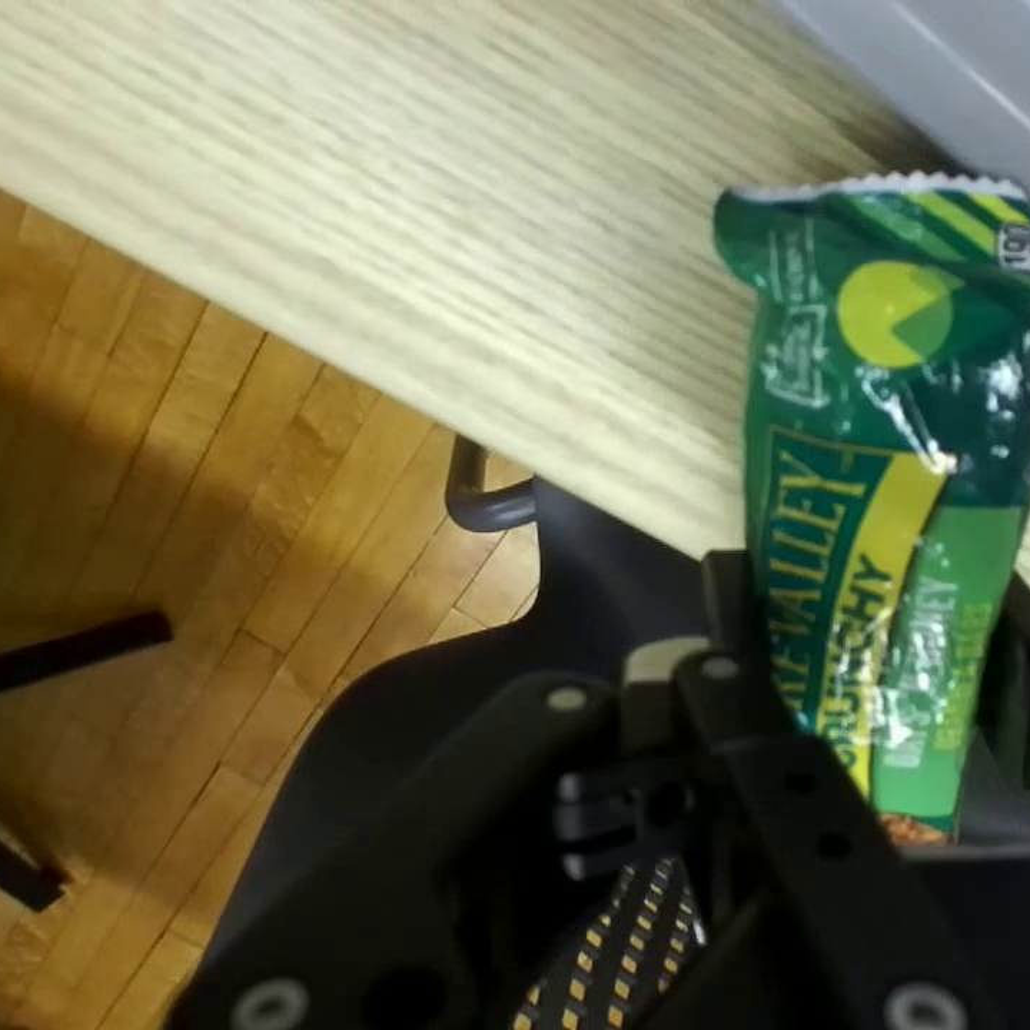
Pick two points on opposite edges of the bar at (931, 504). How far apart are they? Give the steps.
Real span ≈ 8.9 cm
Endpoints: (898, 175), (960, 794)
Span in pixels = √((960 − 898)² + (794 − 175)²) = 622 px
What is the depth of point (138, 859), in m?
1.36
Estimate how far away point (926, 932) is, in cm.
7.6
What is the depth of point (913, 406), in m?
0.13
